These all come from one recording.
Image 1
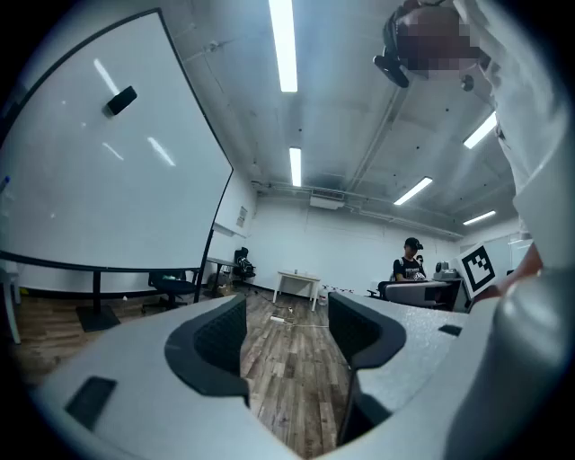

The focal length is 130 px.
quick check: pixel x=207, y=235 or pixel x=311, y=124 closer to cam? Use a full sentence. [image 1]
Of pixel x=207, y=235 and pixel x=311, y=124, the camera is closer to pixel x=207, y=235.
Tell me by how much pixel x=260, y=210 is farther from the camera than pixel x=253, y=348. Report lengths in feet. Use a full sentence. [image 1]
Depth-wise, pixel x=260, y=210 exceeds pixel x=253, y=348 by 11.7 feet.
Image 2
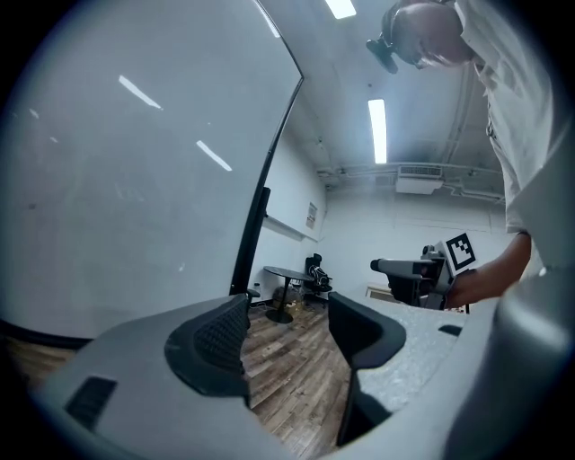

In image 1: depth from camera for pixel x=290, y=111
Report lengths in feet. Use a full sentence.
The range from the camera to pixel x=290, y=111 is 6.7 feet.
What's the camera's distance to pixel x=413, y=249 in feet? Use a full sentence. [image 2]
From the lens, pixel x=413, y=249 is about 8.2 feet away.
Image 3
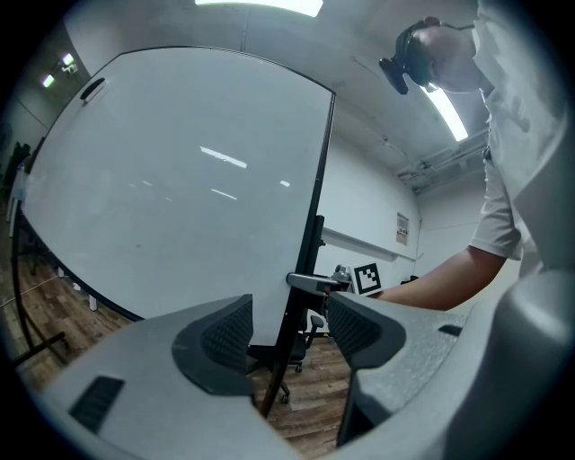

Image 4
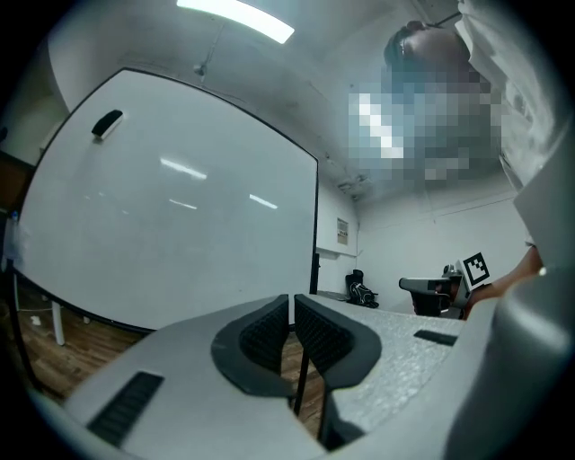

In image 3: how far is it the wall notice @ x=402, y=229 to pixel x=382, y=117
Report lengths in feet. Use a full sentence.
Measured in 3D, the distance from the wall notice @ x=402, y=229 to pixel x=382, y=117 is 6.9 feet.
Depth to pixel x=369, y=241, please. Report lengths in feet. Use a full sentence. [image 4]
Pixel x=369, y=241 lies at roughly 10.6 feet from the camera.
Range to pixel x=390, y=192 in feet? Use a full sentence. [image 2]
Seen from the camera, pixel x=390, y=192 lies at a depth of 10.0 feet.
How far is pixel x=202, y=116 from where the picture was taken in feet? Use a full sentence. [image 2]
The camera sees pixel x=202, y=116 at a depth of 0.5 feet.
